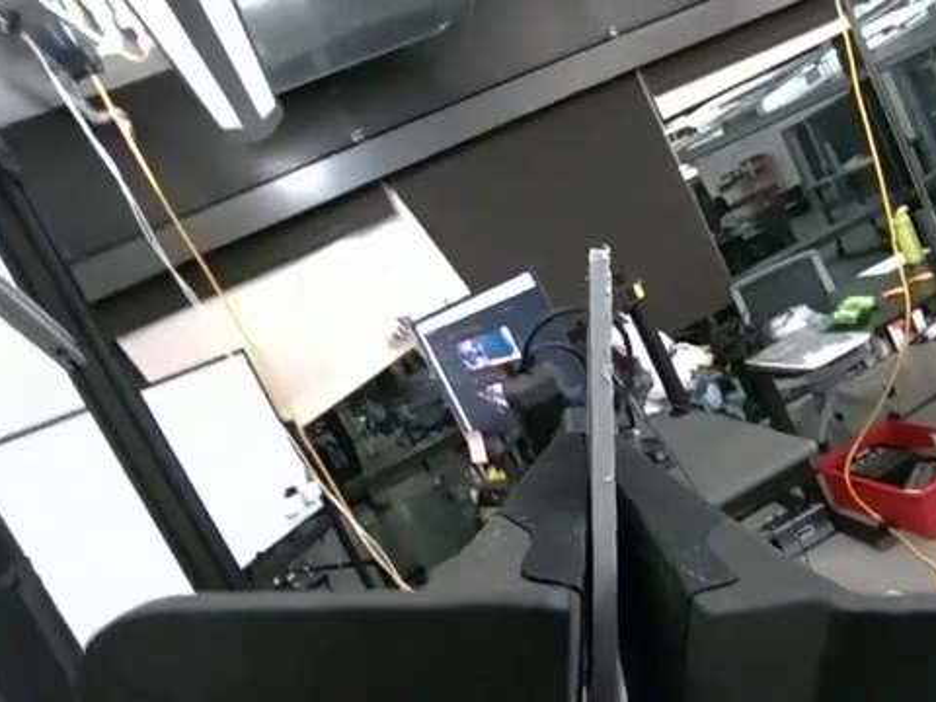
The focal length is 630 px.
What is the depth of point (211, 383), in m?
2.627
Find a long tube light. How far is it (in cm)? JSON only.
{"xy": [207, 49], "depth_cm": 155.0}
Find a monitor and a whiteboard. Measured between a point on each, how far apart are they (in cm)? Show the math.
Monitor: pixel (792, 283), depth ~ 295.8 cm
Whiteboard: pixel (213, 410), depth ~ 261.3 cm
Gap in the image plane ~ 262.9 cm
Depth gap = 295.8 - 261.3 = 34.5 cm
Distance = sqrt(gap in the image plane**2 + depth gap**2) = sqrt(262.9**2 + 34.5**2) = 265.2 cm
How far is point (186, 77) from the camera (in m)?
1.631
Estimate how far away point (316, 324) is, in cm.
300.5
